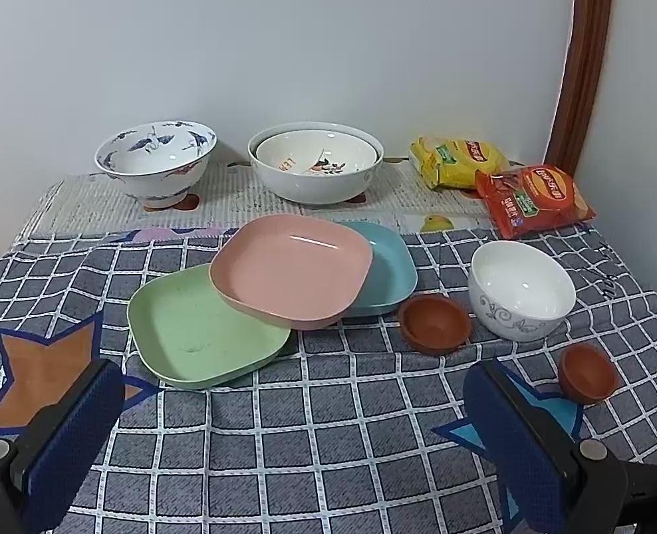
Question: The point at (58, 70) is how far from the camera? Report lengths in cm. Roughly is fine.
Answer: 50

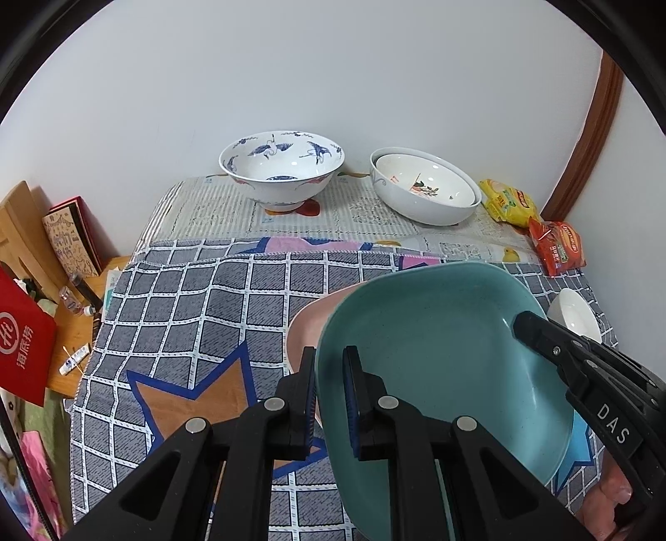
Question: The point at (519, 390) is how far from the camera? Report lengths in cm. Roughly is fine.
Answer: 12

